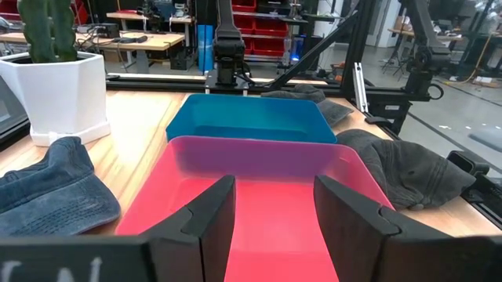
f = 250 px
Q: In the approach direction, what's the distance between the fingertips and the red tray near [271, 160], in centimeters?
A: About 24 cm.
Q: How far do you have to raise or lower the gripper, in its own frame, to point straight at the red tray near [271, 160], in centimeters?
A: 9 cm down.
